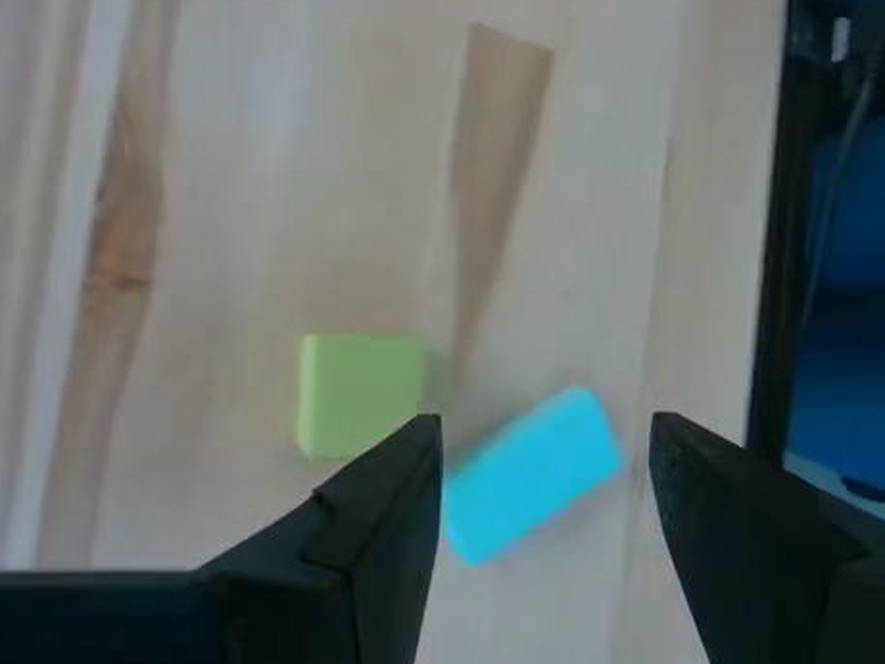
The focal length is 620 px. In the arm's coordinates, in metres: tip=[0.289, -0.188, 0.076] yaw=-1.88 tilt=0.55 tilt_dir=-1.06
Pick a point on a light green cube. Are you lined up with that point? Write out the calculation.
Light green cube: pixel (356, 394)
Where the gripper would land: (418, 411)
Error right in the picture ≈ -0.020 m
Error up in the picture ≈ 0.005 m
Picture right, in the arm's axes = (cos(yaw), sin(yaw)) = (cos(-1.88), sin(-1.88)) = (-0.304, -0.953)
Picture up, in the arm's axes = (-sin(yaw), cos(yaw)) = (0.953, -0.304)
Move = error right × picture right + error up × picture up = -0.020 × (-0.304, -0.953) + 0.005 × (0.953, -0.304) = (0.011, 0.018) m
Target = tip + move = (0.289, -0.188) + (0.011, 0.018) = (0.300, -0.170) m
Distance to move = √(0.011² + 0.018²) = 0.021 m
Lined up (within 0.02 m)? 0.021 ≥ 0.02, so no
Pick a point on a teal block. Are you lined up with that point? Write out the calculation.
Teal block: pixel (532, 474)
Where the gripper would land: (418, 411)
Error right in the picture ≈ 0.033 m
Error up in the picture ≈ -0.020 m
Picture right, in the arm's axes = (cos(yaw), sin(yaw)) = (cos(-1.88), sin(-1.88)) = (-0.304, -0.953)
Picture up, in the arm's axes = (-sin(yaw), cos(yaw)) = (0.953, -0.304)
Move = error right × picture right + error up × picture up = 0.033 × (-0.304, -0.953) + (-0.020) × (0.953, -0.304) = (-0.029, -0.025) m
Target = tip + move = (0.289, -0.188) + (-0.029, -0.025) = (0.260, -0.213) m
Distance to move = √((-0.029)² + (-0.025)²) = 0.038 m
Lined up (within 0.02 m)? 0.038 ≥ 0.02, so no
